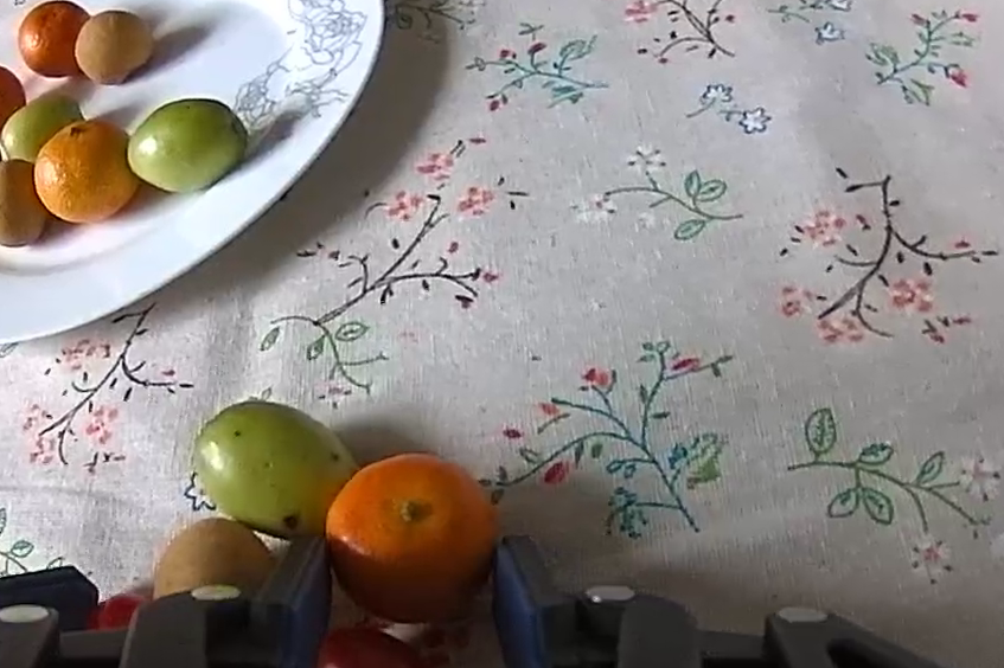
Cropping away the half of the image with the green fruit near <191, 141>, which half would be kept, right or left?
right
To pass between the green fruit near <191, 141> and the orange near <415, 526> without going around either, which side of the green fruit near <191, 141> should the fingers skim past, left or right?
right
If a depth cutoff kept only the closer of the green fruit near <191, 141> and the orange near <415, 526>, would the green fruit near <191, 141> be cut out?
yes
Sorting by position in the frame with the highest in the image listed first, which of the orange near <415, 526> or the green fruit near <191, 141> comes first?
the green fruit
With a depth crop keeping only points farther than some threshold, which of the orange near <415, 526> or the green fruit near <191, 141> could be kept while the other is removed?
the green fruit
